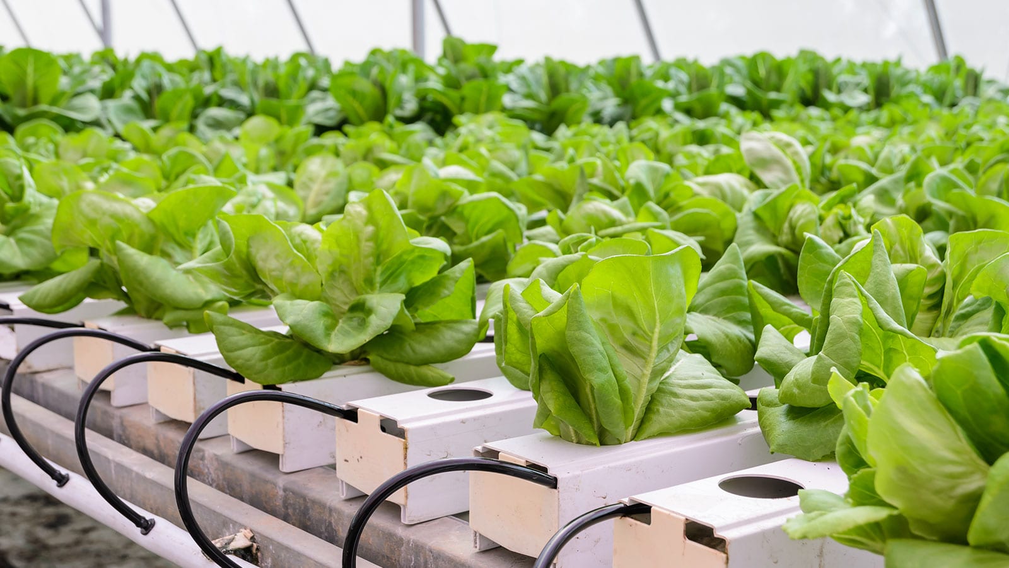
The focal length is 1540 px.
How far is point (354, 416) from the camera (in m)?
1.17
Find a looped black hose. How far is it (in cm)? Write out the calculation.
Position in the image: (84, 420)
Edges: (96, 488), (164, 353)
Apparent size = √((164 − 96)² + (488 − 353)²) = 151 px
Actual size ≈ 12.4 cm
Depth = focal length × actual size ÷ apparent size = 1540 × 12.4 ÷ 151 = 126.5 cm
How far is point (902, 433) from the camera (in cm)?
79.3
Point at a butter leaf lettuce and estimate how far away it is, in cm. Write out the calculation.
Position in the image: (346, 297)
Edges: (197, 269), (473, 307)
Apparent size = √((473 − 197)² + (307 − 269)²) = 279 px
Actual size ≈ 23.2 cm
Depth = focal length × actual size ÷ apparent size = 1540 × 23.2 ÷ 279 = 128.1 cm
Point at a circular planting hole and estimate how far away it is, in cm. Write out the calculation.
Position in the image: (760, 487)
Edges: (719, 484), (802, 488)
Apparent size = √((802 − 719)² + (488 − 484)²) = 83 px
Actual size ≈ 5.5 cm
Depth = focal length × actual size ÷ apparent size = 1540 × 5.5 ÷ 83 = 102.0 cm
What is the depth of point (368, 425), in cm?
115.4
